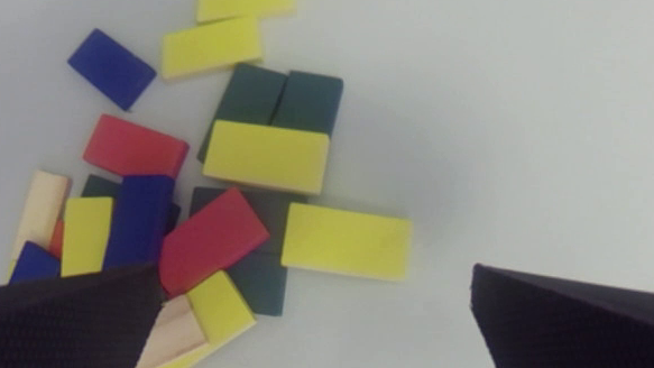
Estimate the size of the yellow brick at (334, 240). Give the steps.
True span ≈ 4.1 cm
Edge pixels: (286, 233), (409, 251)
Span in the image = sqrt((409 - 286)^2 + (251 - 233)^2) = 124 px
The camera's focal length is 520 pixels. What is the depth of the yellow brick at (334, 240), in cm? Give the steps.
Distance from the camera = focal length * true span / span in the image = 520 * 4.1 / 124 = 17.2 cm
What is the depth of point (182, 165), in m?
0.192
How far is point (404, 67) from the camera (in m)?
0.195
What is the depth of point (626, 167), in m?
0.172
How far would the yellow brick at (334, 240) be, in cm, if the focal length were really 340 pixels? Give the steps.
Distance from the camera = focal length * true span / span in the image = 340 * 4.1 / 124 = 11.2 cm
